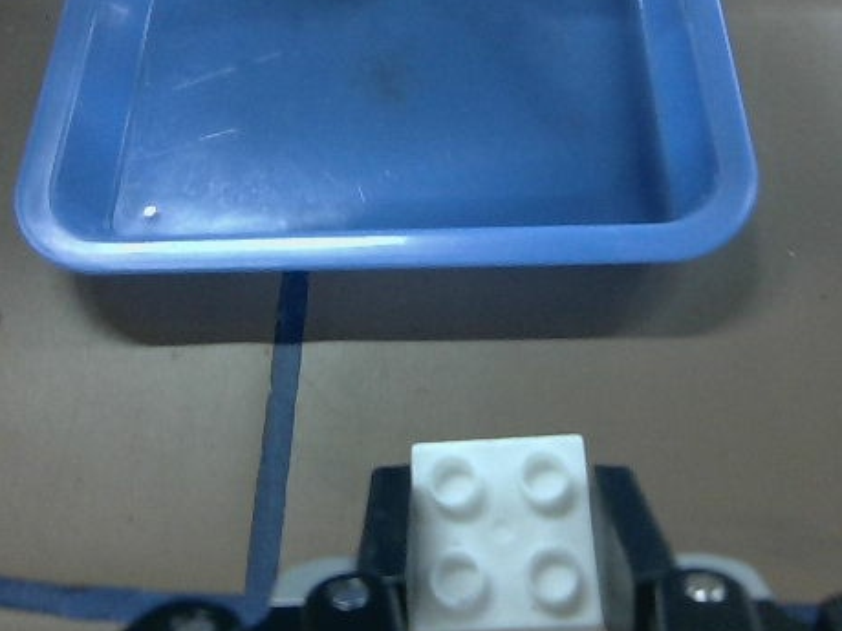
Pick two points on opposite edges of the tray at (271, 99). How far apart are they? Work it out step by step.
Real size ≈ 26.3 cm
Opposite edges: (61, 23), (722, 23)
Size in pixels = 722 - 61 = 661 px
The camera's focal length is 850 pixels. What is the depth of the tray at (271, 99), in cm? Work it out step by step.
Distance = focal length * real size / size in pixels = 850 * 26.3 / 661 = 33.8 cm
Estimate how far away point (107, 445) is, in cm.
28.7
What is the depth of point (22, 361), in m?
0.303
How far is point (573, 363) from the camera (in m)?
0.293
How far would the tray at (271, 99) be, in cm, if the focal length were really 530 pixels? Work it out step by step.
Distance = focal length * real size / size in pixels = 530 * 26.3 / 661 = 21.1 cm
